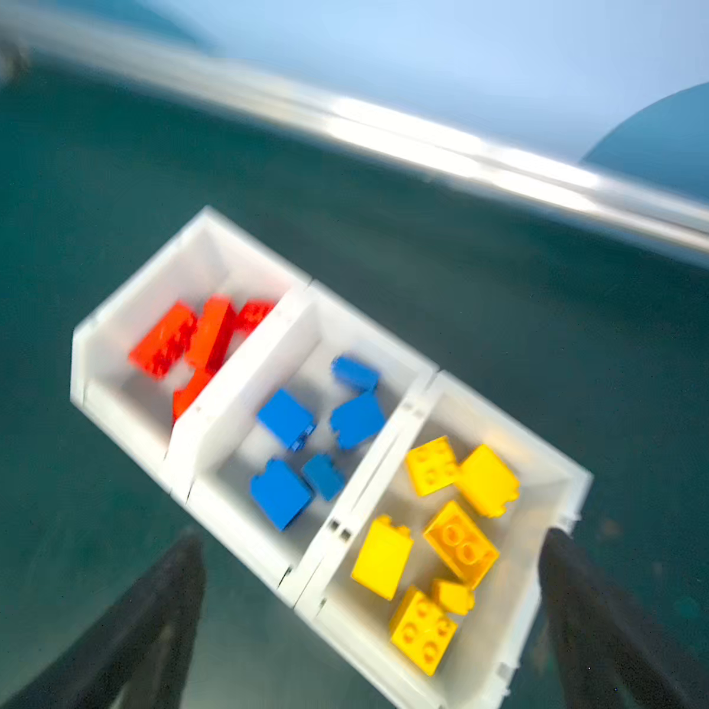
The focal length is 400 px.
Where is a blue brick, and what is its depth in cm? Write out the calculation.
Pixel: (357, 419)
Edges: (336, 432), (380, 409)
Size in the image = sqrt((380 - 336)**2 + (432 - 409)**2) = 50 px
Real size ~ 4.1 cm
Distance = focal length * real size / size in the image = 400 * 4.1 / 50 = 32.8 cm
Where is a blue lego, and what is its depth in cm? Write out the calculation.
Pixel: (278, 488)
Edges: (260, 474), (299, 513)
Size in the image = sqrt((299 - 260)**2 + (513 - 474)**2) = 55 px
Real size ~ 4.1 cm
Distance = focal length * real size / size in the image = 400 * 4.1 / 55 = 29.8 cm
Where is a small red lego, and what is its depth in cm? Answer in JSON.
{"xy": [156, 353], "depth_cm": 34.6}
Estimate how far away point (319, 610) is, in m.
0.273
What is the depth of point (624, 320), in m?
0.413
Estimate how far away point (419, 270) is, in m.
0.434
